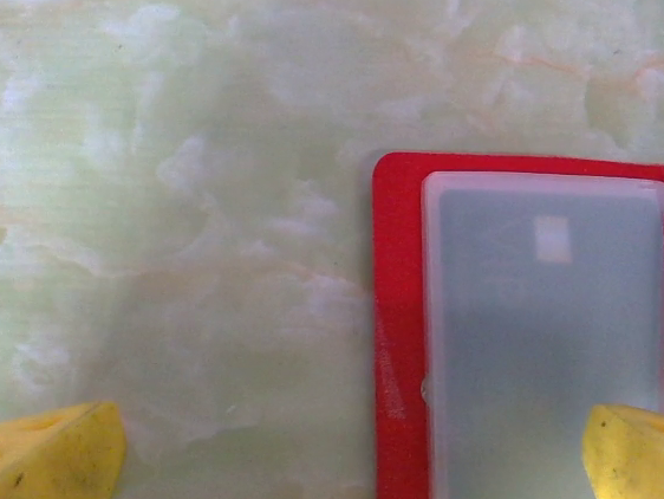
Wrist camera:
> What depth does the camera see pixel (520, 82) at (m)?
0.123
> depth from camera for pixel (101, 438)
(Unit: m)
0.089
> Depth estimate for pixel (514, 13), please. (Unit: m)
0.127
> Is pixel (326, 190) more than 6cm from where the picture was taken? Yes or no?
yes
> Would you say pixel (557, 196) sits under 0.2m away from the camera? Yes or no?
yes
